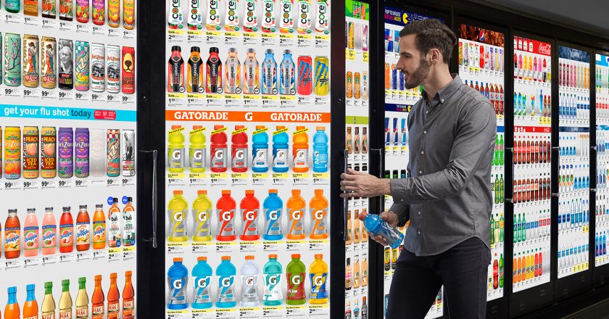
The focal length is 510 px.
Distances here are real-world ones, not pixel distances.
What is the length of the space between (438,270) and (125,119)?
1.69 meters

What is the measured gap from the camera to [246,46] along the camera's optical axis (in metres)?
2.79

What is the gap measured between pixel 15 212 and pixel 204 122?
100cm

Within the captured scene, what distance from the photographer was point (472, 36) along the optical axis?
3994 millimetres

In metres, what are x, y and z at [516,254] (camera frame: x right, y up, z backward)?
(1.81, -0.81, -4.33)

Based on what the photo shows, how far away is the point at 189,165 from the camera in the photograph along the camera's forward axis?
2.73m

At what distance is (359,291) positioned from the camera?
329 cm

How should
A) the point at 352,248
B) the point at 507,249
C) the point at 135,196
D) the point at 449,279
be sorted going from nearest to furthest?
the point at 449,279 → the point at 135,196 → the point at 352,248 → the point at 507,249

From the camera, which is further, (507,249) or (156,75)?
(507,249)

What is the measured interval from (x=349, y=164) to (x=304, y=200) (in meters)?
0.42

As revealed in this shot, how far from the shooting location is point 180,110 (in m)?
2.63

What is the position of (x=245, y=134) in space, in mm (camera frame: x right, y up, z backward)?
(-326, 138, -2793)

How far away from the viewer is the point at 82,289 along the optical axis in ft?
8.26

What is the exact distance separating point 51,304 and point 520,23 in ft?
13.3

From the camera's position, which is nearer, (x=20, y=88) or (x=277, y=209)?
(x=20, y=88)

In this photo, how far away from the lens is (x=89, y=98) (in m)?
2.50

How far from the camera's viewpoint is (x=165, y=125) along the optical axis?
2.58 m

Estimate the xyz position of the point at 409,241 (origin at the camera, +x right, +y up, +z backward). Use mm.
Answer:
(496, -390, -2395)

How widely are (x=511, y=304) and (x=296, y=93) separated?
2.74 m

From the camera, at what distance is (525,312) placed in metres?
4.38

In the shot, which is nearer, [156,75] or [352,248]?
[156,75]

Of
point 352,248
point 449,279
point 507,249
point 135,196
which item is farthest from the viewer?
point 507,249

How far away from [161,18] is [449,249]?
5.81 feet
